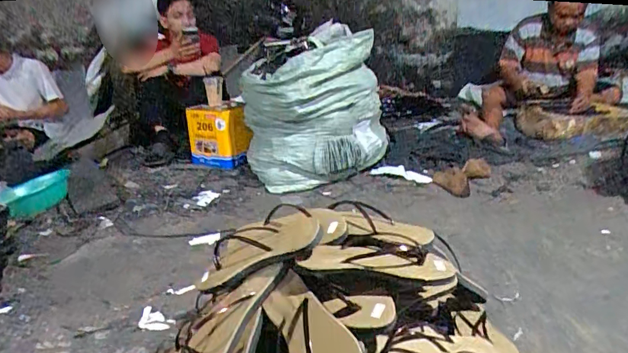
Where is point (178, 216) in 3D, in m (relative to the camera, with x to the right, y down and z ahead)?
(-0.460, 0.136, 1.506)

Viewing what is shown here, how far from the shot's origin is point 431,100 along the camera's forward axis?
273.3 centimetres

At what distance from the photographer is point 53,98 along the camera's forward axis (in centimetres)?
232.9

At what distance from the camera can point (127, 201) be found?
1569mm

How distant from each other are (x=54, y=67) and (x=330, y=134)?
1.681m

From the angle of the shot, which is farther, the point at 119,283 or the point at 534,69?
the point at 534,69

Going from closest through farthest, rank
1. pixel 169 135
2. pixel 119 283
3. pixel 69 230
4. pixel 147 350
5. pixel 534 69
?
pixel 147 350 < pixel 119 283 < pixel 69 230 < pixel 169 135 < pixel 534 69

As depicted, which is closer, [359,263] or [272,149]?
[359,263]

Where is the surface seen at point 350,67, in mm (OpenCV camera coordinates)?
(134, -403, 1635)

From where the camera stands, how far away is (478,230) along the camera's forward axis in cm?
129.9

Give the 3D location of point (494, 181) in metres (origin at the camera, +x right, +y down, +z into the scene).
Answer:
(0.698, 0.019, 1.716)

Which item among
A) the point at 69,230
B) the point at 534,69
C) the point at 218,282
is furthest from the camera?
the point at 534,69

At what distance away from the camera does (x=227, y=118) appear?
1.669 m

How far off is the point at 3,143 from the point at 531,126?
239.3 cm

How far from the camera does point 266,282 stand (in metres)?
0.679

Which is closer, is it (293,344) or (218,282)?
(293,344)

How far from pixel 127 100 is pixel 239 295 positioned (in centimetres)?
177.5

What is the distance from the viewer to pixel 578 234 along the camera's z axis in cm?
111.9

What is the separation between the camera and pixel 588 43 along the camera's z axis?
2.199 m

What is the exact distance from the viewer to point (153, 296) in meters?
1.054

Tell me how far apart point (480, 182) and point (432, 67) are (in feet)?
3.921

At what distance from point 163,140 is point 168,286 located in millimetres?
1107

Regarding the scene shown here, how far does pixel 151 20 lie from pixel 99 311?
65.8 centimetres
